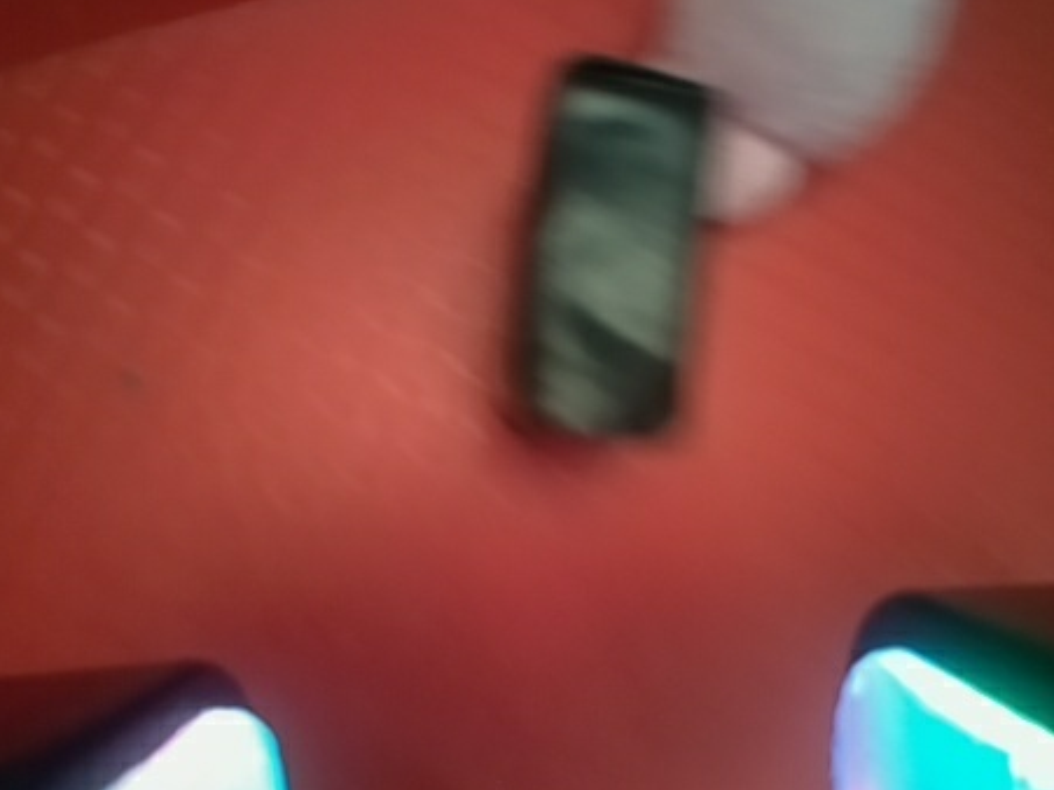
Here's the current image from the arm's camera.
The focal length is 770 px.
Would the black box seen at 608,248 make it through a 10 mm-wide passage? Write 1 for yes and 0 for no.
0
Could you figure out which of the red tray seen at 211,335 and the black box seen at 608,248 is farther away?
the red tray
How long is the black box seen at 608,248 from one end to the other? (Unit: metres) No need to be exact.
0.05 m
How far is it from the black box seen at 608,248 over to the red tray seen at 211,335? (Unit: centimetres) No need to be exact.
7 cm
